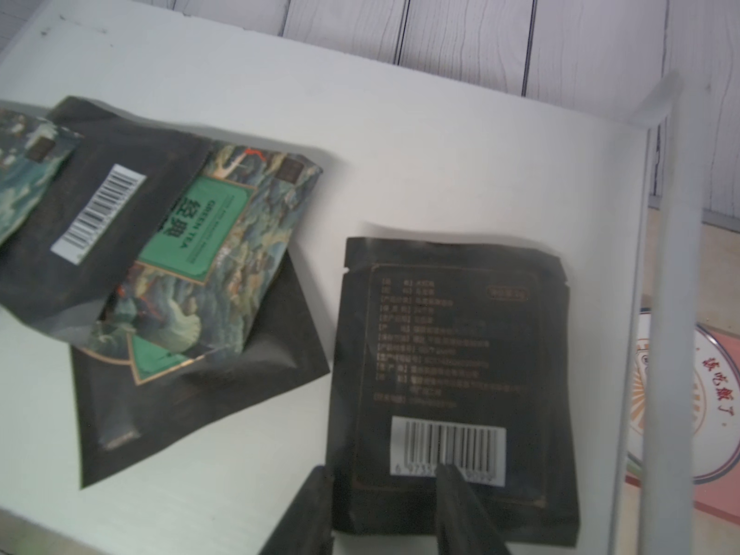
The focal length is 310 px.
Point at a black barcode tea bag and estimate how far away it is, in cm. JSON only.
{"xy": [450, 374], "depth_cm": 9.8}
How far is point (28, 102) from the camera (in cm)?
13.7
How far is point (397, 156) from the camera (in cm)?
12.8
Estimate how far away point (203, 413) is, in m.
0.098
